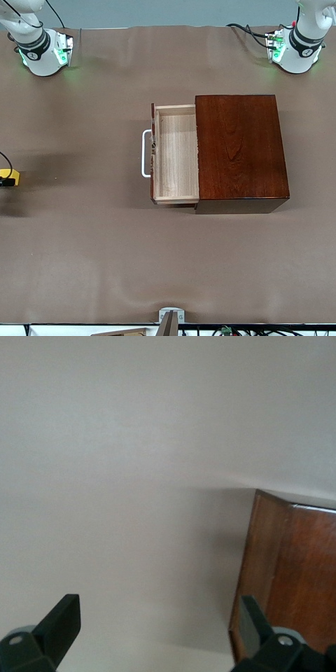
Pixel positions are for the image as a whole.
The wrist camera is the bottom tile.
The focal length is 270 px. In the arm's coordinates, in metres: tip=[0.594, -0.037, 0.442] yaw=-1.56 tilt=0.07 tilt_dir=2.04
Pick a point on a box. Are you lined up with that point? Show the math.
Box: at (321, 581)
Where the gripper would land: (185, 510)
Offset right in the image ≈ 0.207 m
Offset up in the image ≈ -0.077 m
Image right, in the arm's axes = (cos(yaw), sin(yaw)) = (cos(-1.56), sin(-1.56)) = (0.011, -1.000)
Image up, in the arm's axes = (-sin(yaw), cos(yaw)) = (1.000, 0.011)
Move = offset right * image right + offset up * image up = 0.207 * (0.011, -1.000) + (-0.077) * (1.000, 0.011) = (-0.075, -0.208) m
Target = tip + move = (0.594, -0.037) + (-0.075, -0.208) = (0.519, -0.245) m
Length of the move = sqrt((-0.075)^2 + (-0.208)^2) = 0.221 m
Lined up (within 0.02 m)? 0.221 >= 0.02, so no
